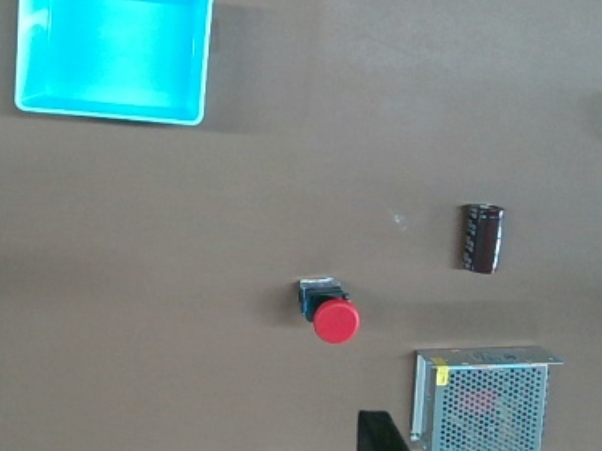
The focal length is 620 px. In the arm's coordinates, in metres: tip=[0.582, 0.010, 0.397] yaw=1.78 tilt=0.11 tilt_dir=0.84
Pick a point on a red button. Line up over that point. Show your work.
Red button: pixel (334, 321)
Spot straight below the gripper: (177, 184)
Gap right in the image ≈ 0.127 m
Gap up in the image ≈ -0.106 m
Image right, in the arm's axes = (cos(yaw), sin(yaw)) = (cos(1.78), sin(1.78)) = (-0.208, 0.978)
Image up, in the arm's axes = (-sin(yaw), cos(yaw)) = (-0.978, -0.208)
Move = gap right × image right + gap up × image up = 0.127 × (-0.208, 0.978) + (-0.106) × (-0.978, -0.208) = (0.077, 0.146) m
New position = tip + move = (0.582, 0.010) + (0.077, 0.146) = (0.659, 0.156) m
Length of the move = √(0.077² + 0.146²) = 0.165 m
Already lined up (within 0.02 m)? 0.165 ≥ 0.02, so no
